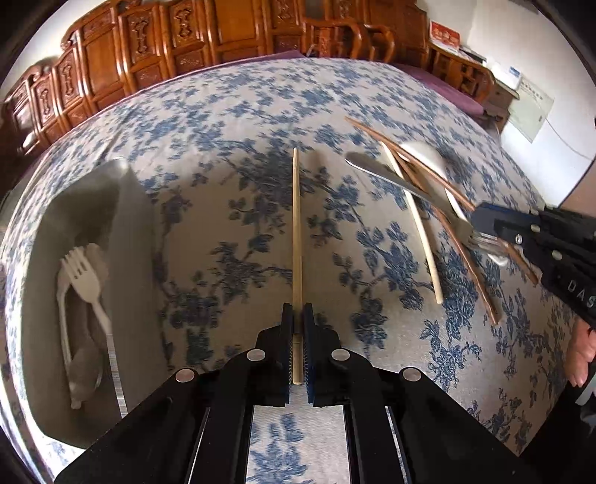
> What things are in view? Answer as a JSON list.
["chopsticks", "grey tray", "forks", "spoons", "patterned tablecloth", "wooden bench", "black grippers"]
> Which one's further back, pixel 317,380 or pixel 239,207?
Pixel 239,207
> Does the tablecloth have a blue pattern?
Yes, it does.
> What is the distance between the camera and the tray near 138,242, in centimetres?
13.1 cm
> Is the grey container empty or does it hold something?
The grey container holds some cutlery.
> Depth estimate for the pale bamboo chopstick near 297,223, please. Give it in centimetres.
15.9 cm
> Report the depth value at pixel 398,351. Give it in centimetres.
12.6 cm
